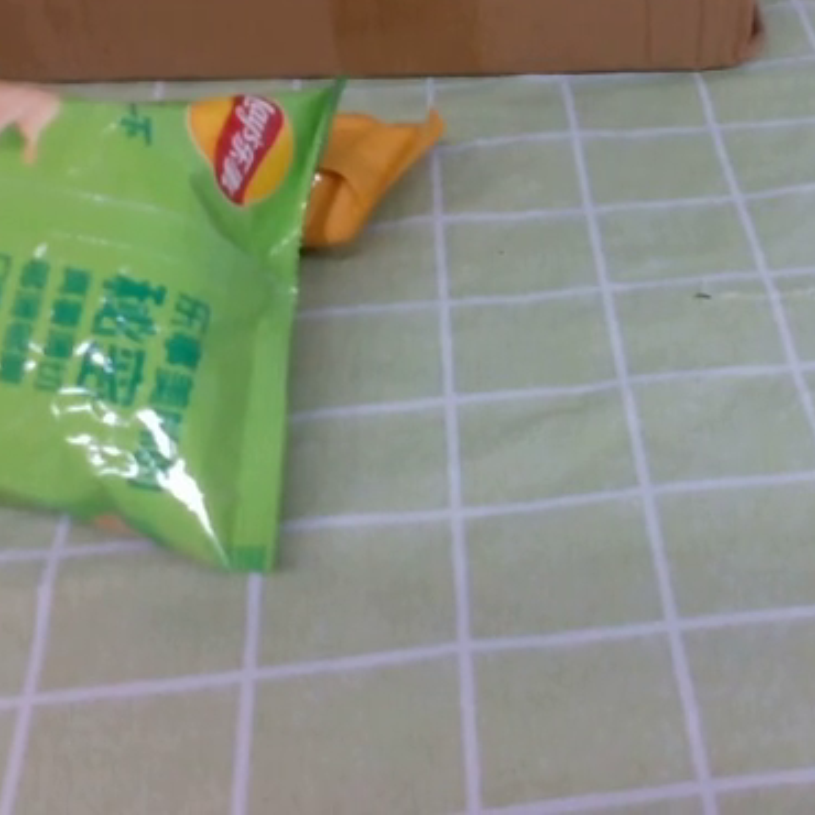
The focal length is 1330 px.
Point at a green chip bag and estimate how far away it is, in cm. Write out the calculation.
Position in the image: (100, 252)
Edge pixels: (94, 521), (117, 103)
Apparent size = sqrt((117 - 94)^2 + (521 - 103)^2) = 419 px
Physical size ≈ 10.1 cm
Depth = focal length * physical size / apparent size = 1330 * 10.1 / 419 = 32.1 cm
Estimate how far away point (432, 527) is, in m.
0.334
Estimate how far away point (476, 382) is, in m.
0.373
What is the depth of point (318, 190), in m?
0.395
